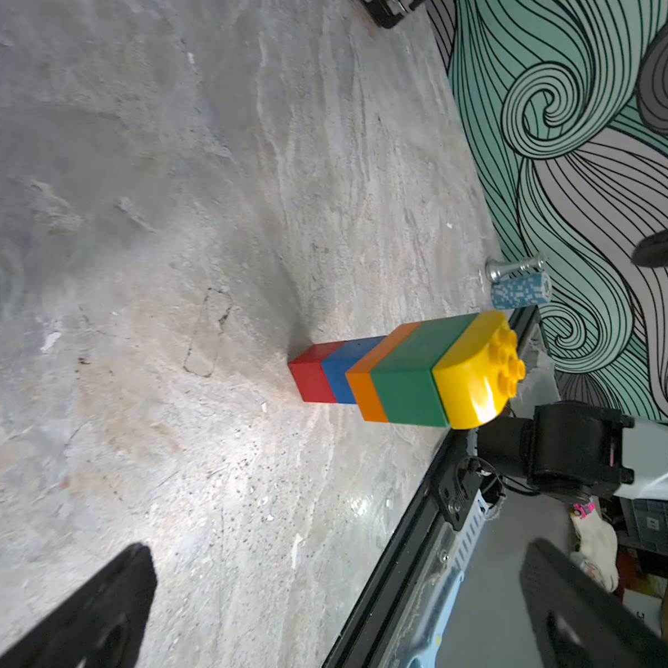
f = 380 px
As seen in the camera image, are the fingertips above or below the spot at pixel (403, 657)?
Above
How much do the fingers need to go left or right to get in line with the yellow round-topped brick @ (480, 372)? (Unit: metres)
Right: 0.066 metres
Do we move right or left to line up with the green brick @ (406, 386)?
Right
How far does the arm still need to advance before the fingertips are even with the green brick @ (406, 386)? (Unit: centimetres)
10.4 centimetres
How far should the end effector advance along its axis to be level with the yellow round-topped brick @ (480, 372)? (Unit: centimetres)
8.8 centimetres
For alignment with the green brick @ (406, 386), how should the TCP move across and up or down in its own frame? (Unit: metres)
Right: 0.036 metres, then down: 0.021 metres
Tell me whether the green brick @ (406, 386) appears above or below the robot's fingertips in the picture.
Above
